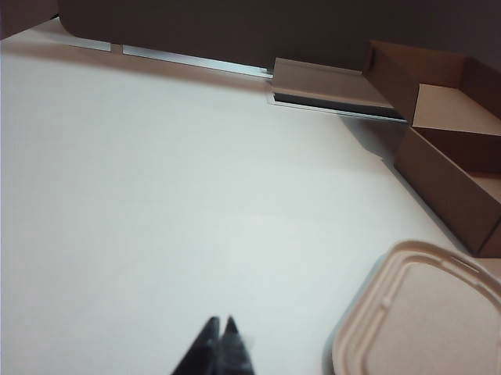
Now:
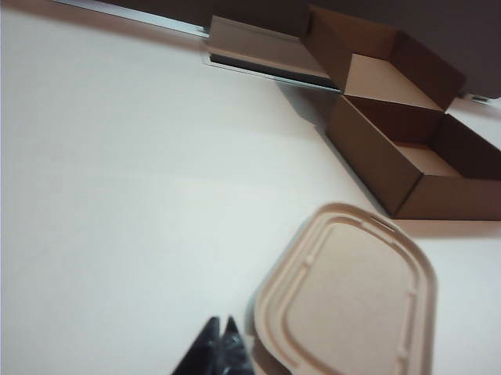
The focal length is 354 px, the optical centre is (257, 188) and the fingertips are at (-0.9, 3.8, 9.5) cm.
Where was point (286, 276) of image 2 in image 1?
[363, 320]
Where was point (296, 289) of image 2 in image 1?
[374, 333]
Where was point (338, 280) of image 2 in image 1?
[419, 324]
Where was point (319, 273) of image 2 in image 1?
[399, 317]
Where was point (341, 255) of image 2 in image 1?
[421, 298]
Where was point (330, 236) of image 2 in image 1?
[407, 276]
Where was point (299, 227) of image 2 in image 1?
[373, 267]
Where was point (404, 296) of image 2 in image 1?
[494, 344]
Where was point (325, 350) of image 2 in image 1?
out of view
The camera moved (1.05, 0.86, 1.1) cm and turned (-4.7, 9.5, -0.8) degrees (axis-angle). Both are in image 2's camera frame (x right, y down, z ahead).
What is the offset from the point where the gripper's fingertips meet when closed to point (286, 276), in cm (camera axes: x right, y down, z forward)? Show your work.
In image 1: (363, 320)
Lens distortion: small
Without the rotation = (363, 320) rotated by (4.7, -9.5, 0.8) degrees = (298, 285)
Disparity in x = 298 − 286 = 12 px
Pixels from centre = 298 − 257 = 41 px
Depth = (focal length × move right − pixels from centre × move ahead) / disparity = (354 × 1.05 − 41 × 1.1) / 12 = (371.7 − 45.1) / 12 = 326.6 / 12 = 27.2 cm
Right of the camera = (x − centre x) × depth / focal length = (286 − 257) × 27.2 / 354 = 2.2 cm
Down from the camera = (y − centre y) × depth / focal length = (276 − 188) × 27.2 / 354 = 6.8 cm
From the fingertips = (right, down, depth) − fingertips = (2.2, 6.8, 27.2) − (-0.9, 3.8, 9.5) = (3.1, 3.0, 17.7) cm
Between the fingers? no
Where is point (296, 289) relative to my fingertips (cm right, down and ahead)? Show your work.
In image 1: (374, 333)
Lens distortion: small
Without the rotation = (374, 333) rotated by (4.7, -9.5, 0.8) degrees = (308, 296)
Disparity in x = 308 − 296 = 12 px
Pixels from centre = 308 − 257 = 51 px
Depth = (focal length × move right − pixels from centre × move ahead) / disparity = (354 × 1.05 − 51 × 1.1) / 12 = (371.7 − 56.1) / 12 = 315.6 / 12 = 26.3 cm
Right of the camera = (x − centre x) × depth / focal length = (296 − 257) × 26.3 / 354 = 2.9 cm
Down from the camera = (y − centre y) × depth / focal length = (289 − 188) × 26.3 / 354 = 7.5 cm
From the fingertips = (right, down, depth) − fingertips = (2.9, 7.5, 26.3) − (-0.9, 3.8, 9.5) = (3.8, 3.7, 16.8) cm
Between the fingers? no
